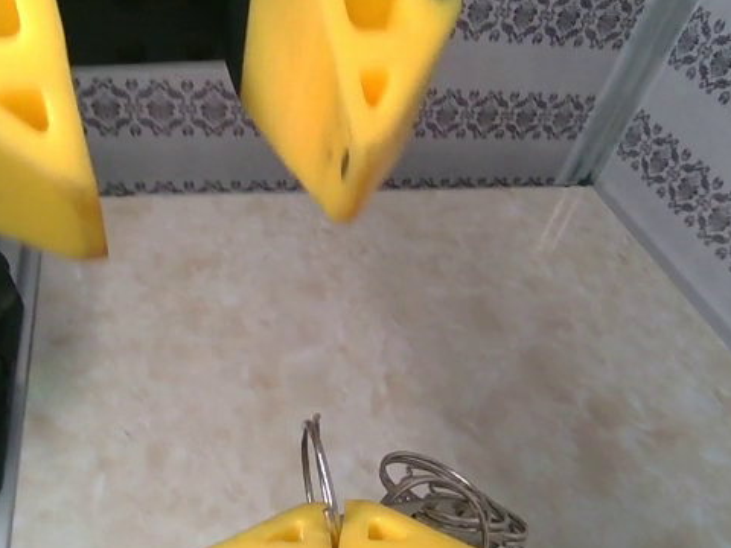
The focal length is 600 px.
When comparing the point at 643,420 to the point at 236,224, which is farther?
the point at 236,224

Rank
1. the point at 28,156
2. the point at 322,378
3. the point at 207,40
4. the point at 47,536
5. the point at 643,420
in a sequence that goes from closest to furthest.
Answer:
the point at 28,156 → the point at 207,40 → the point at 47,536 → the point at 322,378 → the point at 643,420

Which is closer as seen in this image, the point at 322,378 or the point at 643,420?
the point at 322,378

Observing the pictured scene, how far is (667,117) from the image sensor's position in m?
0.796

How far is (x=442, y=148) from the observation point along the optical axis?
0.836 meters

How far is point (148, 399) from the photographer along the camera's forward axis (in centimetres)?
48.1

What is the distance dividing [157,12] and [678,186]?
78.8 centimetres

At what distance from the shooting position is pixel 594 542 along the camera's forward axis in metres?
0.468

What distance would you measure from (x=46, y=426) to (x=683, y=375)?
60.3 cm

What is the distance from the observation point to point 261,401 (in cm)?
50.3

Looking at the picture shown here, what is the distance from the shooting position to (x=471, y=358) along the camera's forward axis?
1.925ft

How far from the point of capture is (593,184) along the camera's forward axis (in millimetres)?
915

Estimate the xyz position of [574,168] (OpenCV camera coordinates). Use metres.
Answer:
(0.311, -0.157, 0.918)

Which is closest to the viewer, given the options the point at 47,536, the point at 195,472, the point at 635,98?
the point at 47,536

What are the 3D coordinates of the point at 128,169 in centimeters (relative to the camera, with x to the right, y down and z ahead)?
(-28.7, -12.6, 71.6)

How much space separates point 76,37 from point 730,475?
615 millimetres

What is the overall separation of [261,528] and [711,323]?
74.9 centimetres

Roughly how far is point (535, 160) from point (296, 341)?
0.516 meters

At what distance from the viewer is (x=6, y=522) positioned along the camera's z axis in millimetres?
389

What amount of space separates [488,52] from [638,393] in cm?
43.5

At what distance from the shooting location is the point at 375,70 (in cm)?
8.9

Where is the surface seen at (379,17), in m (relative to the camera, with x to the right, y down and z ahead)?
(0.002, -0.041, 0.099)

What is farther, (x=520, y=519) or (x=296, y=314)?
(x=296, y=314)
